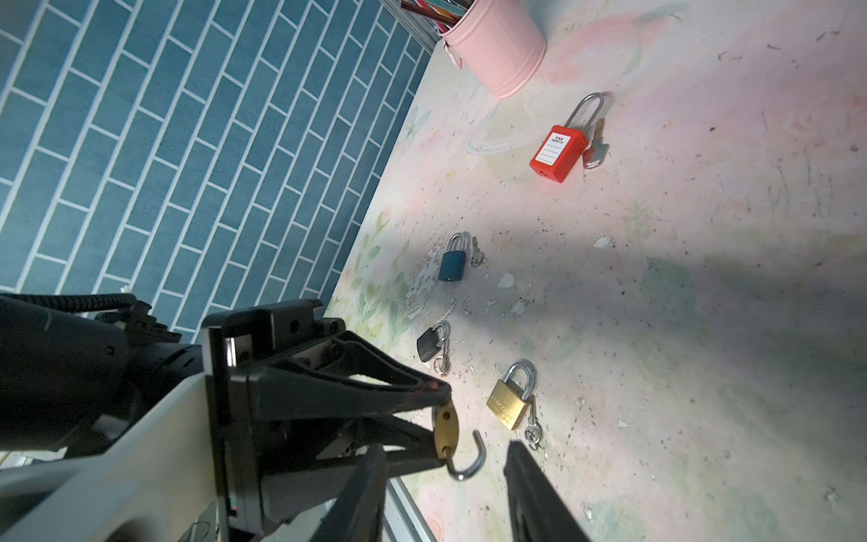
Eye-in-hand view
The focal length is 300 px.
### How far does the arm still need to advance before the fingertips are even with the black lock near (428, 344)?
24.6 centimeters

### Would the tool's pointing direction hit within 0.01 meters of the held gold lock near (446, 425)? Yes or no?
no

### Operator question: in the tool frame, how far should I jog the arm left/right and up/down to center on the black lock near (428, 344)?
1.2 centimeters to the left and 14.7 centimeters down

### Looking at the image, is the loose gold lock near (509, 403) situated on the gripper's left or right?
right

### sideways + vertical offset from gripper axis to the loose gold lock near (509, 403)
6.4 centimeters to the right and 12.5 centimeters down

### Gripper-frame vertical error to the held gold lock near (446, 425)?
2.1 centimeters down

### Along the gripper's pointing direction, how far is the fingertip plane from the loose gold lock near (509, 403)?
13.7 centimeters

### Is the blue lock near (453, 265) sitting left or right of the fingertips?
right

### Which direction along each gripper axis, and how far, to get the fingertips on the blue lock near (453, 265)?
2.0 centimeters to the right, 7.0 centimeters down and 29.8 centimeters forward

